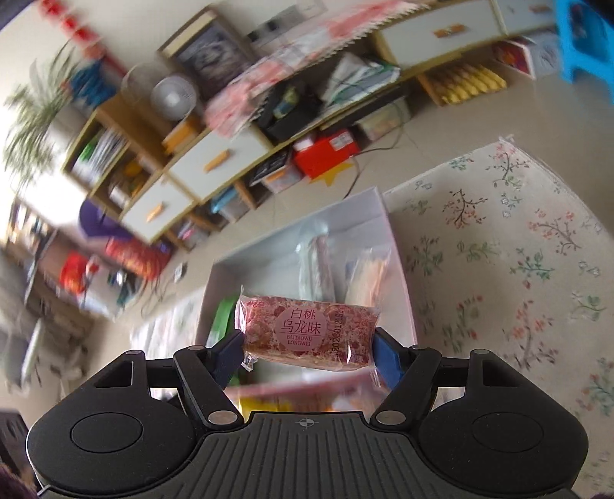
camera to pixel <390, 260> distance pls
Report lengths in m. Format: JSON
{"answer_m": 0.289}
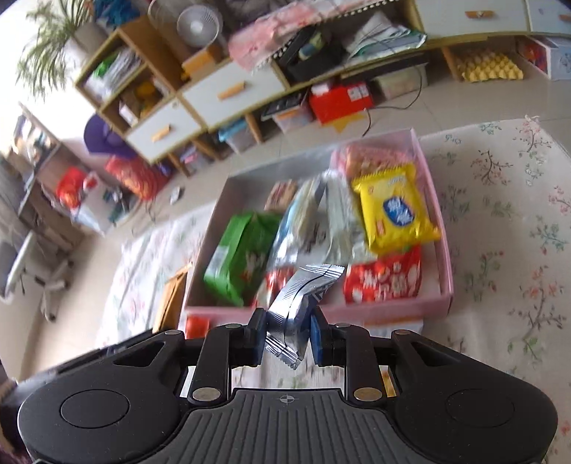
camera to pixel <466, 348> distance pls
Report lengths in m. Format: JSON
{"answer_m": 0.164}
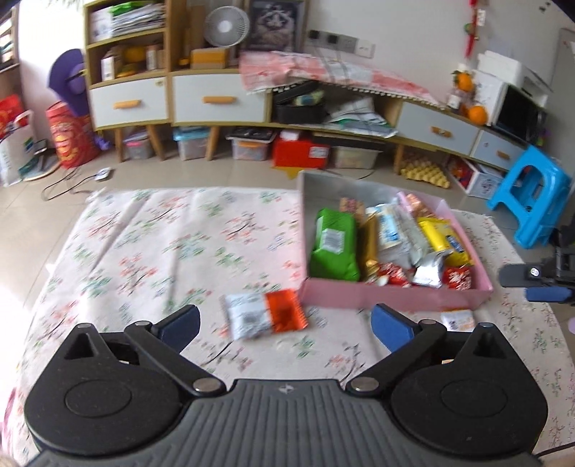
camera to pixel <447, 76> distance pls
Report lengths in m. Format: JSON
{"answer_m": 0.989}
